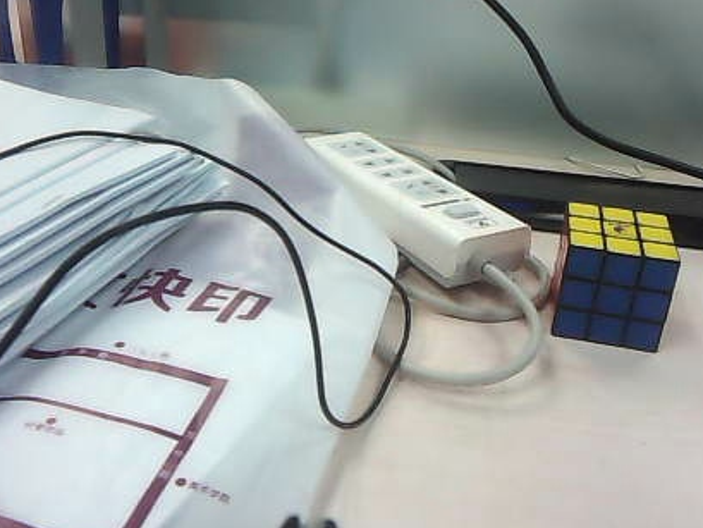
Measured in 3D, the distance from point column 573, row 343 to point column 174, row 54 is 43.3 centimeters.
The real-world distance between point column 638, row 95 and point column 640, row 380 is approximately 32.3 centimeters.
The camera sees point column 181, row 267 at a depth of 41.0 centimeters.
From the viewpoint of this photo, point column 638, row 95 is 63.9 centimeters away.
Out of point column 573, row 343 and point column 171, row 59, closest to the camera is point column 573, row 343.
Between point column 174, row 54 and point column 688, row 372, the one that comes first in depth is point column 688, row 372.
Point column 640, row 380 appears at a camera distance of 40.3 centimeters.
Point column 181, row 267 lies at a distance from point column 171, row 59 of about 32.9 centimeters.
